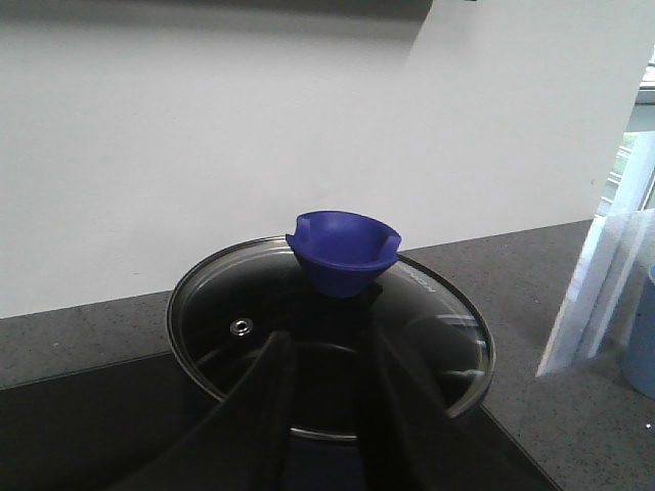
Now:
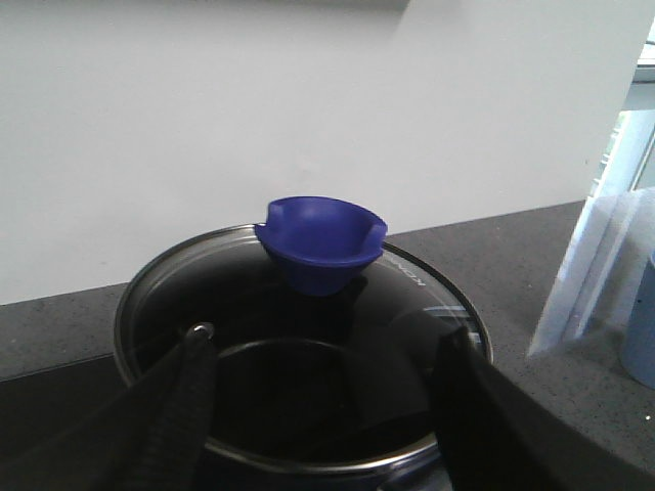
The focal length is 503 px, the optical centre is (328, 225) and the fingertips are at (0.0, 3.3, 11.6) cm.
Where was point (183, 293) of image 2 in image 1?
[222, 295]
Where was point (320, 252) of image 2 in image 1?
[344, 258]
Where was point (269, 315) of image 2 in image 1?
[297, 316]
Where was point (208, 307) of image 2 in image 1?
[245, 307]
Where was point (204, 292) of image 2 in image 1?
[239, 294]
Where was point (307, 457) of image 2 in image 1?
[329, 427]
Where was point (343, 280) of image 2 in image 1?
[363, 283]
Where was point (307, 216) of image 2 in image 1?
[331, 228]
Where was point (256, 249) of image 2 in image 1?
[284, 258]
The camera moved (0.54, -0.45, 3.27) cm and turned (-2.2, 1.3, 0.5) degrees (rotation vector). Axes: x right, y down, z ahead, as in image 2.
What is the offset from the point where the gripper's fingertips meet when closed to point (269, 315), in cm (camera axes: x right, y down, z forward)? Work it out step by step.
In image 1: (297, 316)
Lens distortion: small
With the camera's turn undone = (297, 316) rotated by (2.2, -1.3, -0.5) degrees = (286, 297)
Disparity in y = 297 − 315 = -18 px
Pixels from centre = 297 − 225 = 72 px
Depth = (focal length × move down − pixels from centre × move ahead) ÷ disparity = (503 × (-0.45) − 72 × 3.27) ÷ (-18) = (-226.35 − 235.44) ÷ (-18) = -461.79 ÷ (-18) = 25.7 cm
Right of the camera = (x − centre x) × depth ÷ focal length = (269 − 328) × 25.7 ÷ 503 = -3.0 cm
Down from the camera = (y − centre y) × depth ÷ focal length = (315 − 225) × 25.7 ÷ 503 = 4.6 cm
From the fingertips = (right, down, depth) − fingertips = (-3.0, 4.6, 25.7) − (0.0, 3.3, 11.6) = (-3.0, 1.3, 14.1) cm
Between the fingers? no
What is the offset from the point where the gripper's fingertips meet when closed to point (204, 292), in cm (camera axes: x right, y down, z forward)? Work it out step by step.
In image 1: (239, 294)
Lens distortion: small
With the camera's turn undone = (239, 294) rotated by (2.2, -1.3, -0.5) degrees = (228, 275)
Disparity in x = 228 − 204 = 24 px
Pixels from centre = 228 − 328 = -100 px
Depth = (focal length × move right − pixels from centre × move ahead) ÷ disparity = (503 × 0.54 − (-100) × 3.27) ÷ 24 = (271.62 − (-327)) ÷ 24 = 598.62 ÷ 24 = 24.9 cm
Right of the camera = (x − centre x) × depth ÷ focal length = (204 − 328) × 24.9 ÷ 503 = -6.1 cm
Down from the camera = (y − centre y) × depth ÷ focal length = (292 − 225) × 24.9 ÷ 503 = 3.3 cm
From the fingertips = (right, down, depth) − fingertips = (-6.1, 3.3, 24.9) − (0.0, 3.3, 11.6) = (-6.1, 0.0, 13.3) cm
Between the fingers? no
